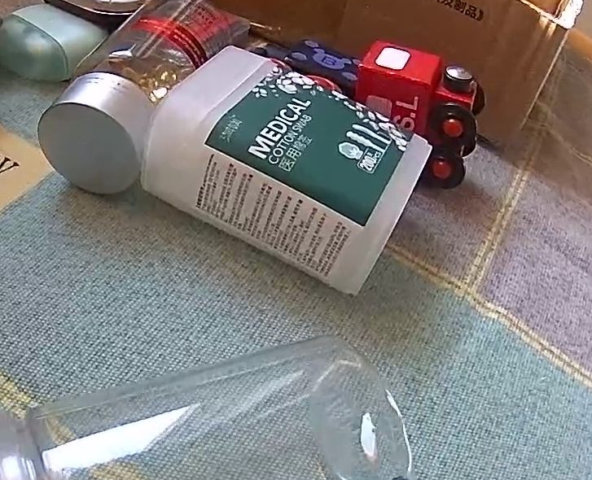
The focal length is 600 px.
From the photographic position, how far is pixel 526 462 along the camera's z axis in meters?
0.182

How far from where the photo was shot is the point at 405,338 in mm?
203

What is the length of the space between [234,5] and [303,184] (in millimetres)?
171

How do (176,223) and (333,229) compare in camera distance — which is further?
(176,223)

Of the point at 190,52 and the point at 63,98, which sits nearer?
the point at 63,98

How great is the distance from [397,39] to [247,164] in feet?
0.452

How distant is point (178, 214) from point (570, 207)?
0.191m

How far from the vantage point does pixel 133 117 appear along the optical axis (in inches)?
7.61

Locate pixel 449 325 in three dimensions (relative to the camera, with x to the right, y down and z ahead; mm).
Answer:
(55, 29, 212)

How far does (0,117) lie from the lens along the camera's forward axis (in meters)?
0.236

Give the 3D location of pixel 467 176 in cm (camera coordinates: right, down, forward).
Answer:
(8.0, -3.1, 27.5)

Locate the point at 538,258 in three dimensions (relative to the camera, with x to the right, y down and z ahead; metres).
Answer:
(0.106, 0.005, 0.250)

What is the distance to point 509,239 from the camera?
0.254m

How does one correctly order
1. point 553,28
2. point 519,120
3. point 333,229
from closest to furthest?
point 333,229
point 553,28
point 519,120

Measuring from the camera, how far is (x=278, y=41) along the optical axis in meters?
0.312

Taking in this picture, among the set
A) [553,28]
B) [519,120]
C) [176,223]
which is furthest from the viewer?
[519,120]

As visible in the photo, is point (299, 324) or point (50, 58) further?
point (50, 58)

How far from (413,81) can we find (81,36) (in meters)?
0.146

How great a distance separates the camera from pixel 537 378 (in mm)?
206

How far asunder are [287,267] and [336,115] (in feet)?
0.183

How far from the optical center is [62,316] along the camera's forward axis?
0.178 m

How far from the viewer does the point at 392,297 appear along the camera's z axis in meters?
0.215

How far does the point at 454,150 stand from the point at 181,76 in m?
0.110
